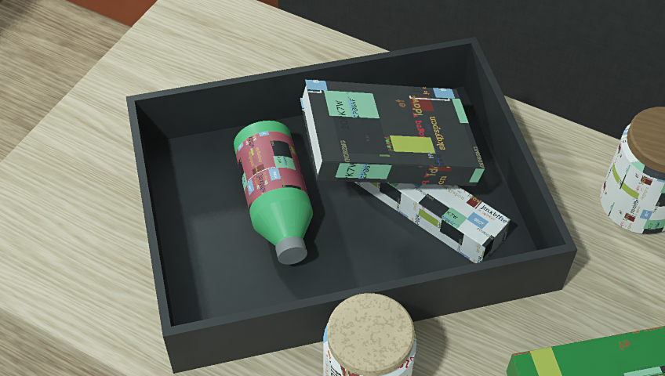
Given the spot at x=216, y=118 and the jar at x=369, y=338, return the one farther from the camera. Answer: the spot at x=216, y=118
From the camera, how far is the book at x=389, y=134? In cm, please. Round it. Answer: 96 centimeters
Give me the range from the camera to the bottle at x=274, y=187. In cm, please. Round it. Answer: 96 centimeters
